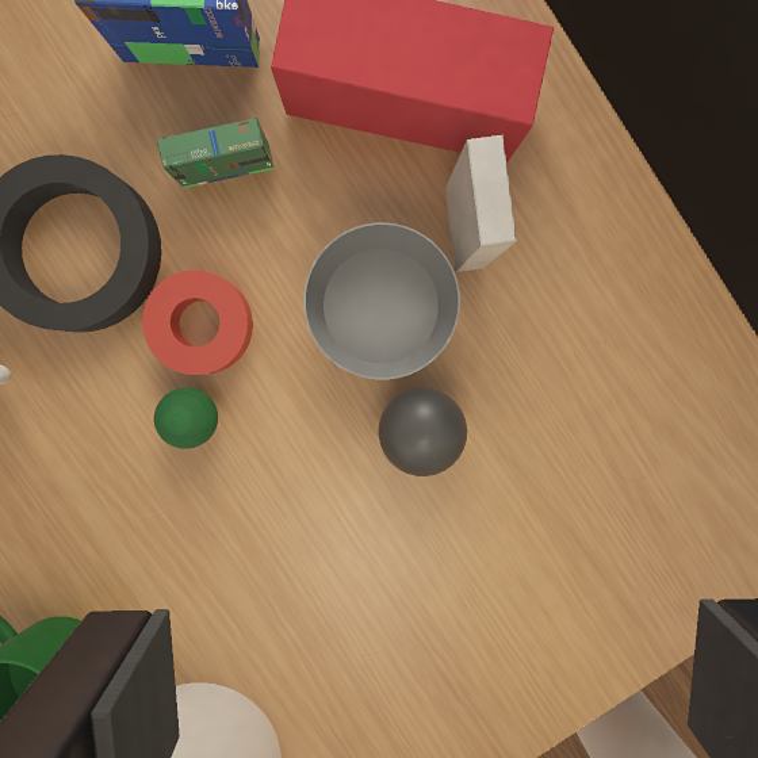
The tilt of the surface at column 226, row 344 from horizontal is 0 degrees.
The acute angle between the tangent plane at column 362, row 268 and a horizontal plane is 0 degrees.
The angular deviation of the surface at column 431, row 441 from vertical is 82 degrees.
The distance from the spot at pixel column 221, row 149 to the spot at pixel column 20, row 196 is 13.5 cm.
